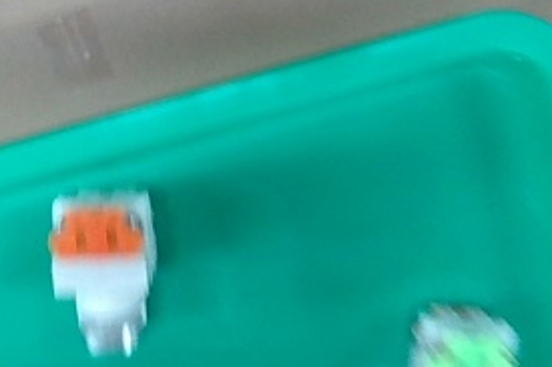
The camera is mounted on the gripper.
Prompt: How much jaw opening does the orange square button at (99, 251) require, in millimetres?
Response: 38

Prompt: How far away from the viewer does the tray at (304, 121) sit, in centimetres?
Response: 31.5

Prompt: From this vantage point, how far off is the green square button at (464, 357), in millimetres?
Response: 309

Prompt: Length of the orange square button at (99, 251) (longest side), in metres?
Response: 0.064

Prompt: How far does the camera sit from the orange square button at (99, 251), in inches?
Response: 11.6

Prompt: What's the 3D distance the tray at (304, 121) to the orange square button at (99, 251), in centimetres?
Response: 9.5

